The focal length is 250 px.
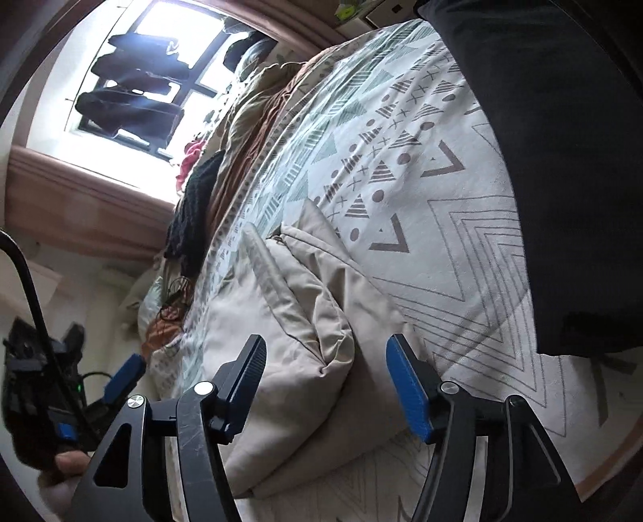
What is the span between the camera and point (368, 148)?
0.880 ft

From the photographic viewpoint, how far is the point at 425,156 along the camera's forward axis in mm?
189

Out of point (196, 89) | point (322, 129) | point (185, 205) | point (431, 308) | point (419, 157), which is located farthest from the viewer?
point (196, 89)

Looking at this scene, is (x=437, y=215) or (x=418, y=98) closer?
(x=437, y=215)

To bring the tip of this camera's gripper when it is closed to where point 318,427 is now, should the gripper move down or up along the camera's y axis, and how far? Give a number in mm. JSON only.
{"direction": "down", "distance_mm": 75}

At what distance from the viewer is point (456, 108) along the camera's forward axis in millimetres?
168

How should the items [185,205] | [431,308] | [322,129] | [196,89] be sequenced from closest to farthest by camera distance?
[431,308] < [322,129] < [185,205] < [196,89]

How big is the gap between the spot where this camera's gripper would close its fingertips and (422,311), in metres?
0.07

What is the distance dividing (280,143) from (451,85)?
1.548ft

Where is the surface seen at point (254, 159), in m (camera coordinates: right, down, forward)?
(-0.223, -0.375, 0.707)

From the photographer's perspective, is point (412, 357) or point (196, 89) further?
point (196, 89)

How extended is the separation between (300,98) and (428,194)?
0.60 m

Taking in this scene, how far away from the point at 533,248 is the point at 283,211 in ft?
1.26

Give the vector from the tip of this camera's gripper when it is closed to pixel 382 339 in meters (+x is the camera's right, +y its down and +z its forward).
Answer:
(0.036, 0.003, 0.025)

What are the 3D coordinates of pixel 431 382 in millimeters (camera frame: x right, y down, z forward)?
(38, 38, 78)

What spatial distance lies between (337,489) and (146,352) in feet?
4.28

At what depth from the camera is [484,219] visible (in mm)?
135

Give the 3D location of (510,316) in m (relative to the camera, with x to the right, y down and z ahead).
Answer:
(0.102, 0.022, 0.108)

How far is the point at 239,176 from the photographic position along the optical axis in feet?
2.50

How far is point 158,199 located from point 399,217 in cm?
164.3

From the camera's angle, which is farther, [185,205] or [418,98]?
[185,205]

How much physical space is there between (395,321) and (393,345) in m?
0.05

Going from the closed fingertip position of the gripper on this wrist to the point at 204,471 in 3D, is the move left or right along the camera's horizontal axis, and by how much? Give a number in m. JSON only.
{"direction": "left", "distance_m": 0.031}

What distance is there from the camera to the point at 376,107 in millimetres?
281

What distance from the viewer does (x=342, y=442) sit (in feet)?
0.50

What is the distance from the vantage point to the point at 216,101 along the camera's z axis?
1492 mm

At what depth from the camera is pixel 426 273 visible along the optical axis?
163 mm
